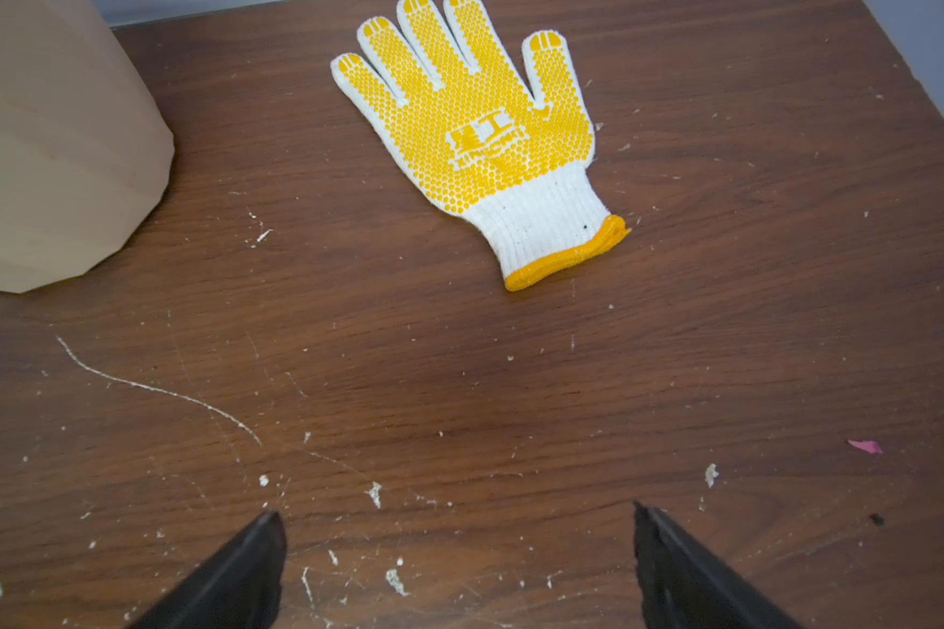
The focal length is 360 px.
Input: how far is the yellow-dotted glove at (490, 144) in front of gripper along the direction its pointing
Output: 187mm.
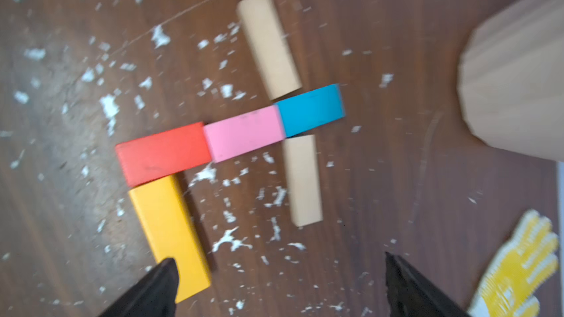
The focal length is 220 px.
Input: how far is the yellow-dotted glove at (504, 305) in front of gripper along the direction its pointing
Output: 120mm.
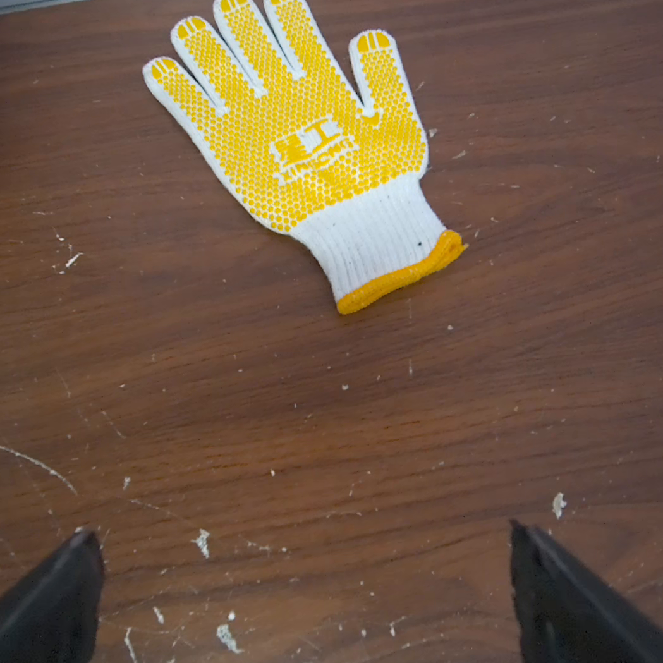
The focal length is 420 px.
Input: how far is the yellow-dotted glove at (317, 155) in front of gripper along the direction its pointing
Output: 198mm.
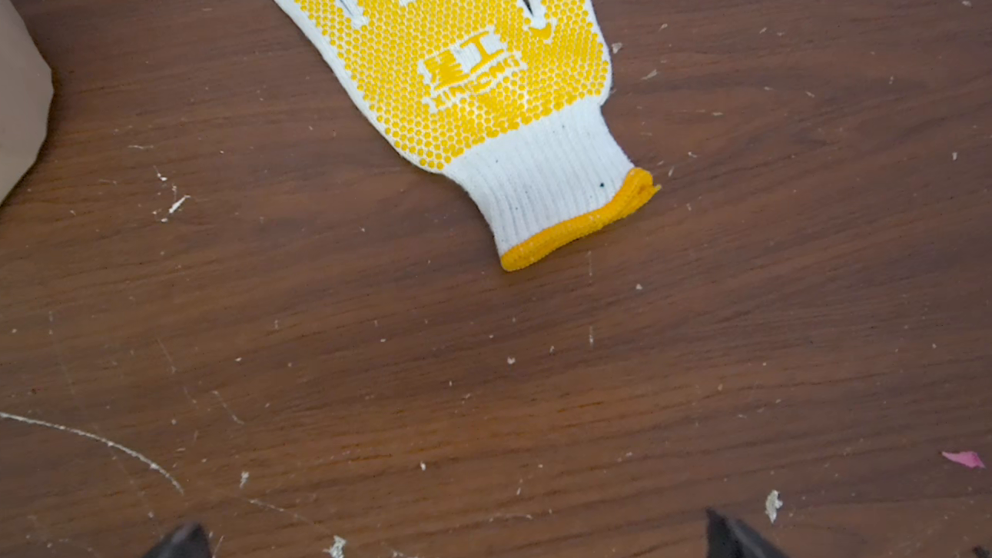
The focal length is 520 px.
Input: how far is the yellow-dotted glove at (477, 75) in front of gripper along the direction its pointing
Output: 196mm.
